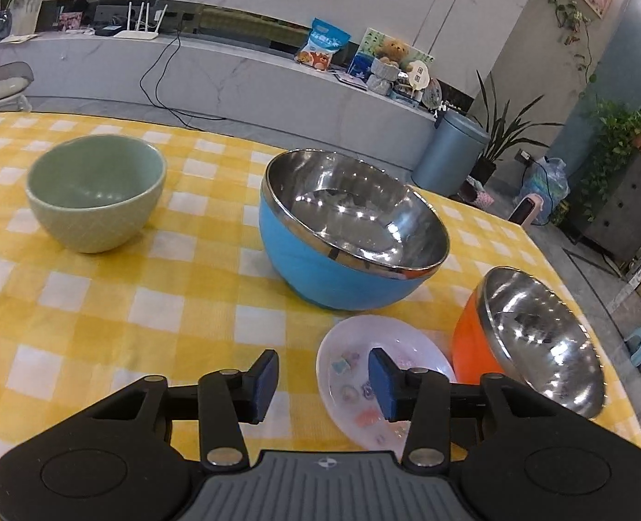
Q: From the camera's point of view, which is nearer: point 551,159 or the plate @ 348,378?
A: the plate @ 348,378
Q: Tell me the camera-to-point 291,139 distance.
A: 1.45 meters
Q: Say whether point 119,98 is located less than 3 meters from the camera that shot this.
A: yes
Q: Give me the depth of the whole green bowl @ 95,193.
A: 0.21 meters
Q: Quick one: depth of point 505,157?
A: 1.96 meters
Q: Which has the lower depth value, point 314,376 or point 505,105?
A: point 314,376
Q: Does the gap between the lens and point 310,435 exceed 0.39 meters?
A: no
